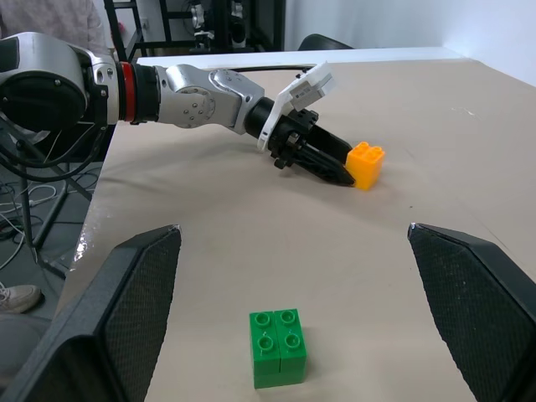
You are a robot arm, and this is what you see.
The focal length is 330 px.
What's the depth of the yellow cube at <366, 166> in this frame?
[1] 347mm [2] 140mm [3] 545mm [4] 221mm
[1]
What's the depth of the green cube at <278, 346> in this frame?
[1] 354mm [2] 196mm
[2]
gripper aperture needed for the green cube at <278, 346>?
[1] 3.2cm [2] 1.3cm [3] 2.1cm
[1]
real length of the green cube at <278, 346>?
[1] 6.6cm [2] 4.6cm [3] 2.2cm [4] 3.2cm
[2]
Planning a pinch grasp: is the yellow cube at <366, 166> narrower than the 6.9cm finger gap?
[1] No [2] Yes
[2]
